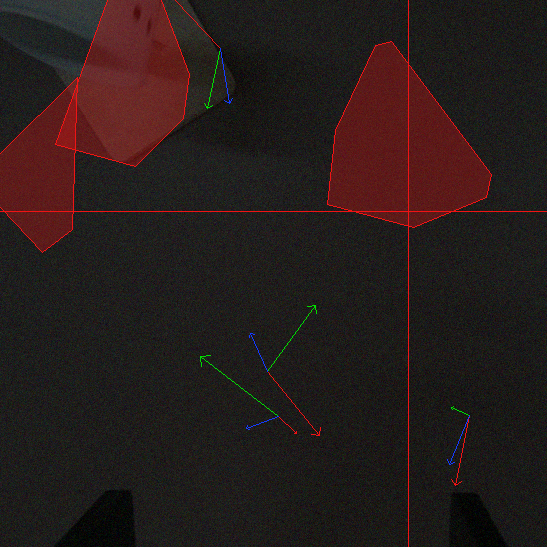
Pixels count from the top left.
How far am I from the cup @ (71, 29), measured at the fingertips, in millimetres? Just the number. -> 304
